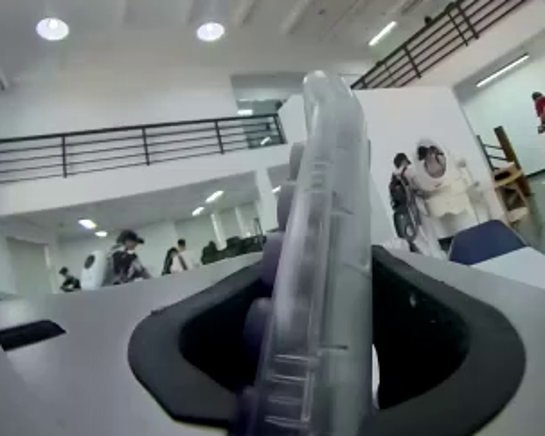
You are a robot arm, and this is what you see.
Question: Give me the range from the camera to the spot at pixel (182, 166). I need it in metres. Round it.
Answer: It's about 4.99m away.

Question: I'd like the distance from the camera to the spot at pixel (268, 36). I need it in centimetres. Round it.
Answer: About 603cm.

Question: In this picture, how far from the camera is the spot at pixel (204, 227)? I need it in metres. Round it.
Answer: Close to 5.91m.

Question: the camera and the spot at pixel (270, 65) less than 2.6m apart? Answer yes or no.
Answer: No

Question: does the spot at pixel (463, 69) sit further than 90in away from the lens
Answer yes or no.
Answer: Yes

